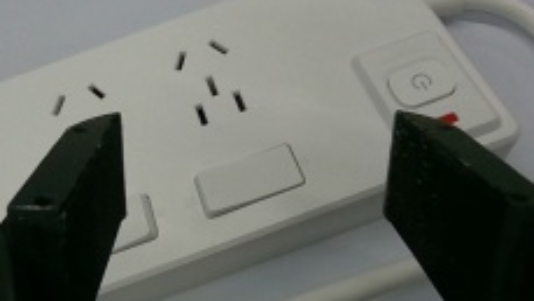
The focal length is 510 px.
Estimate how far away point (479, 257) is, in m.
0.07
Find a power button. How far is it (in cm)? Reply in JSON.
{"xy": [423, 82], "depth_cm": 14.9}
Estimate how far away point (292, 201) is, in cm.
14.1
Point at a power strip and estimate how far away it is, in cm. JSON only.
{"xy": [257, 89], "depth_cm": 16.1}
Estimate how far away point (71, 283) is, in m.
0.07
